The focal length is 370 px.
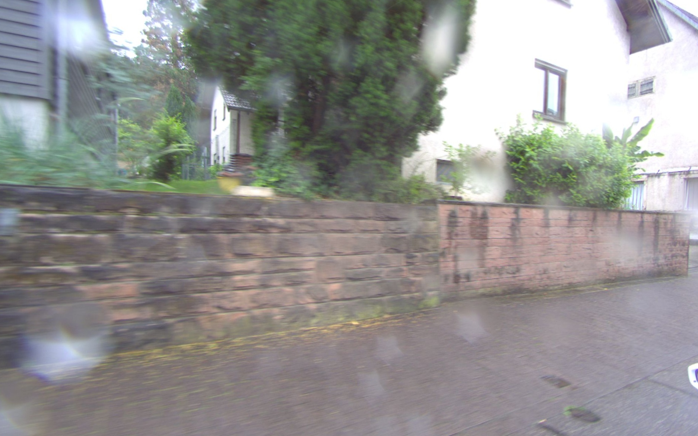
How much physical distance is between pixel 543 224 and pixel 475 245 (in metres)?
1.79

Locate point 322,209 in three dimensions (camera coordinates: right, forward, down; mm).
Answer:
(-327, 4554, -96)

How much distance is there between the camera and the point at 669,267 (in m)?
9.49

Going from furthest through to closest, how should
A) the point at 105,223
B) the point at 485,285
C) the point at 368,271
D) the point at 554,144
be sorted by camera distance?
the point at 554,144 → the point at 485,285 → the point at 368,271 → the point at 105,223

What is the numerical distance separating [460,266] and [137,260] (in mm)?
4326

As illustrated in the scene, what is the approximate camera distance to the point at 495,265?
20.0ft

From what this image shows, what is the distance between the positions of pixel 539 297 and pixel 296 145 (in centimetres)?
475

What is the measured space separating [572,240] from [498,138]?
2.52 meters

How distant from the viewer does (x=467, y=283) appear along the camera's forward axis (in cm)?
576

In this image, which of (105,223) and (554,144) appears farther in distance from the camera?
(554,144)

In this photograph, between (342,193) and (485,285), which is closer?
(342,193)

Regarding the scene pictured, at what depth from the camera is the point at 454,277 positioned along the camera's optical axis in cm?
557

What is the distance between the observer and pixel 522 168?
25.2 ft

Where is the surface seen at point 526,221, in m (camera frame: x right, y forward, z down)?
(3.15, 6.47, 0.06)

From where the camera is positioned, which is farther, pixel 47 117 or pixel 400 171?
pixel 400 171

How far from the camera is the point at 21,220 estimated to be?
3.08 m

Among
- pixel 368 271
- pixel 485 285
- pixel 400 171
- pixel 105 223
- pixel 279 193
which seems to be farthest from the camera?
pixel 400 171

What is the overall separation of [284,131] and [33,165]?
2.68 metres

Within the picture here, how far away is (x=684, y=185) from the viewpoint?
17.7 meters

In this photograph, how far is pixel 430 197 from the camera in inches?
231

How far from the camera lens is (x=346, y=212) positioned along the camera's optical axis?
183 inches

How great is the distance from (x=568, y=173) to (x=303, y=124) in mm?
5527

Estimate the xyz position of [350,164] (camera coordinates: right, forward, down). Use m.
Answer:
(0.02, 4.84, -0.68)
